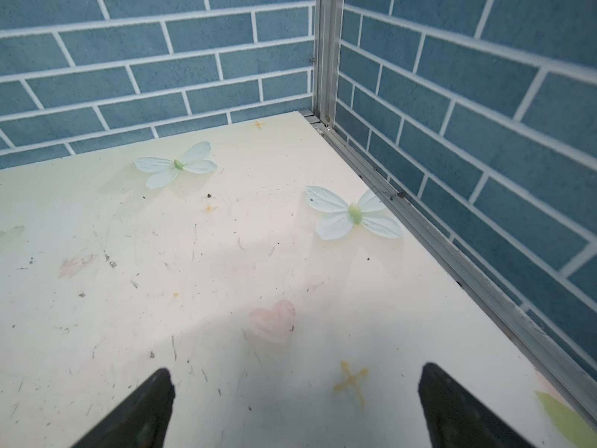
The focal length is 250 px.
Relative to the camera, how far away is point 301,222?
0.871 feet

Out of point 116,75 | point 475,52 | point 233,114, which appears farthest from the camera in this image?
point 233,114

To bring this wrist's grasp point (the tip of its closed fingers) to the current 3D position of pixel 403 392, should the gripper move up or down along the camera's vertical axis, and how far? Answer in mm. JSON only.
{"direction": "down", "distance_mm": 47}

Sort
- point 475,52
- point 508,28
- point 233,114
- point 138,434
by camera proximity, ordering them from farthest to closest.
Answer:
1. point 233,114
2. point 475,52
3. point 508,28
4. point 138,434

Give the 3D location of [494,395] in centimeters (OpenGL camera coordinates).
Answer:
(12.4, -10.2, -15.8)

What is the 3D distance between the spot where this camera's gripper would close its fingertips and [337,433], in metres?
0.085

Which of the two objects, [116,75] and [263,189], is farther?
[116,75]

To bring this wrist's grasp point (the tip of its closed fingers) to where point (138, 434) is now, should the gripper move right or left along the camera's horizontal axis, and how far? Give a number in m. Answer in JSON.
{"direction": "left", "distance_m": 0.040}

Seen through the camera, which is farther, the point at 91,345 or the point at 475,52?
the point at 475,52

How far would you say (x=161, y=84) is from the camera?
37.4 centimetres

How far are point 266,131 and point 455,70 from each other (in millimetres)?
253

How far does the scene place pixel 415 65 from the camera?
295mm

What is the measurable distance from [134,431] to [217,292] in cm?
14.9

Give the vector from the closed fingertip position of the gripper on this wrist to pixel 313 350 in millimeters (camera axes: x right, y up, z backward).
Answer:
(14, -31, -85)

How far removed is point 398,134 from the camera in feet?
1.141

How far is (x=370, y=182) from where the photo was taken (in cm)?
34.0

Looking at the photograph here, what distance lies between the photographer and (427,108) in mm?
294

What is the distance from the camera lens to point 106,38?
0.325 metres

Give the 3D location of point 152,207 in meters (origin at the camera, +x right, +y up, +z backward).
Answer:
(-0.167, 0.017, -0.284)

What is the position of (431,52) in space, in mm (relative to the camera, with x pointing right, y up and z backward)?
(137, 166, -272)

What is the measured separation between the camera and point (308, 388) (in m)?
0.161

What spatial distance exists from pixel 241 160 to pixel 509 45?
0.936ft

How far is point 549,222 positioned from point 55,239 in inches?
17.99

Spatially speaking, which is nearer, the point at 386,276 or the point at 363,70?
the point at 386,276

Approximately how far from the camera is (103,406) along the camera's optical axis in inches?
6.04

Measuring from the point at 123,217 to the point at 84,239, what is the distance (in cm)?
4.0

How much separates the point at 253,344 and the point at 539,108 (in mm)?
271
